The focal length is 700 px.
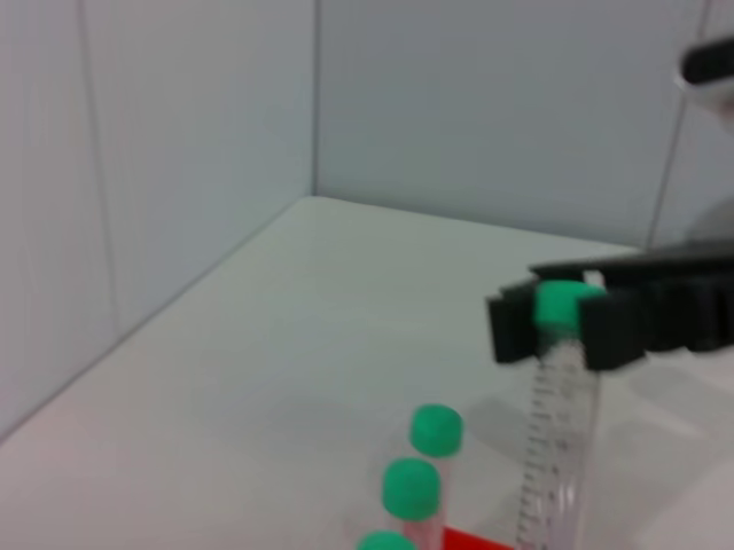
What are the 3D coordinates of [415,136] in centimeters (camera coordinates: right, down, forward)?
(6.1, -15.4, 75.9)

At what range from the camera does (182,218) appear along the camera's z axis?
54.8 cm

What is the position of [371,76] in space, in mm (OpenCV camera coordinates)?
(12, -214, 742)

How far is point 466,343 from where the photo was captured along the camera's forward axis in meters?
0.544

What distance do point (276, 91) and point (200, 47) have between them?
150mm

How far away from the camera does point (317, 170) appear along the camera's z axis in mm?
803

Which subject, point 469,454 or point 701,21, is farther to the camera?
point 701,21

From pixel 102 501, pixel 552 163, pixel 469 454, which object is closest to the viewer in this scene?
pixel 102 501

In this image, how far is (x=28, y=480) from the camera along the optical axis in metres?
0.382

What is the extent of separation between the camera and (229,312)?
558mm

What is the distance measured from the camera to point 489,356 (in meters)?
0.530

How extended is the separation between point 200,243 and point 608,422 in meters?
0.344

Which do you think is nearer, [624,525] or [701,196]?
[624,525]

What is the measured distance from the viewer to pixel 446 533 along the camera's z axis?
0.304 metres

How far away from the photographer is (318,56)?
0.743 m

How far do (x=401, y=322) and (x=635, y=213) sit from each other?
1.082ft

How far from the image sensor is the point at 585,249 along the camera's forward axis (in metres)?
0.731

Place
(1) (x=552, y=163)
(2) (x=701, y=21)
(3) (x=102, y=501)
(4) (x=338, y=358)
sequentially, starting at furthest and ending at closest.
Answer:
(1) (x=552, y=163) → (2) (x=701, y=21) → (4) (x=338, y=358) → (3) (x=102, y=501)

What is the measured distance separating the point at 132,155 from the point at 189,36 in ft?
0.335

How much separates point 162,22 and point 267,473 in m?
0.301

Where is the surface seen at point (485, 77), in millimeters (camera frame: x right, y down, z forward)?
(129, -205, 716)

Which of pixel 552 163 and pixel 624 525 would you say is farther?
pixel 552 163

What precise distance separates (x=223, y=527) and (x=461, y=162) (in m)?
0.505
